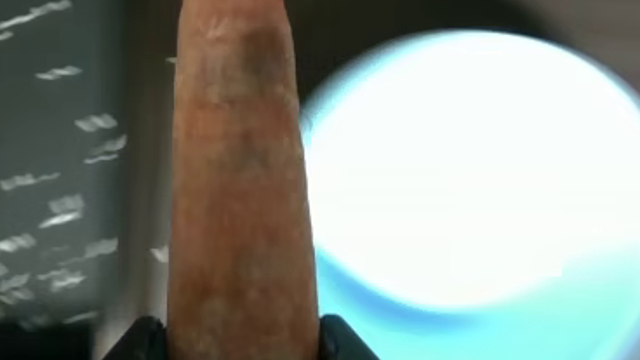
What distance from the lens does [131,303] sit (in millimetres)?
212

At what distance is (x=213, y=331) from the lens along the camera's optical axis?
0.078 metres

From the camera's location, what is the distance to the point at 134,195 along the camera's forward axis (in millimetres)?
209

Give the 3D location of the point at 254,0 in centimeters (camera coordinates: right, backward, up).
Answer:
(-1.1, -9.4, 3.1)

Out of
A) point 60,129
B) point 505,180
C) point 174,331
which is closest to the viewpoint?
point 174,331

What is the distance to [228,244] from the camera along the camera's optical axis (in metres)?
0.081

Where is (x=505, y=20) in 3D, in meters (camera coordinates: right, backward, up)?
(0.069, -0.224, 0.061)

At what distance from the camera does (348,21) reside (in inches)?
8.53

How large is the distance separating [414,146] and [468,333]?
2.76 inches

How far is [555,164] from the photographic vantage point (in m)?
0.215

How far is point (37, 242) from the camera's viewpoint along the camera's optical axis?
0.680 feet

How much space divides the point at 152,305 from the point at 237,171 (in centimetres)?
14.7

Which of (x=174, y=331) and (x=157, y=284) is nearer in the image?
(x=174, y=331)

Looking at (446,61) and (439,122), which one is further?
(439,122)

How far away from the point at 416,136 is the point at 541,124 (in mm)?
42

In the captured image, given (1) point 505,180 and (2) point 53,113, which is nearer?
(2) point 53,113

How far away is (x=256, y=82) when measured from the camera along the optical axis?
0.296ft

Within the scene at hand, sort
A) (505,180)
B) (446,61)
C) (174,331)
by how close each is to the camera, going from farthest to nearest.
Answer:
(505,180) → (446,61) → (174,331)

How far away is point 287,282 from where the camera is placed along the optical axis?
82mm

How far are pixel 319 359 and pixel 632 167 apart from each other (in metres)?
0.150

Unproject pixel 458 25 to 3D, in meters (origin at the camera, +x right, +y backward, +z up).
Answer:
(0.052, -0.222, 0.059)

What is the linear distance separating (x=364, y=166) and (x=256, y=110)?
0.430 ft
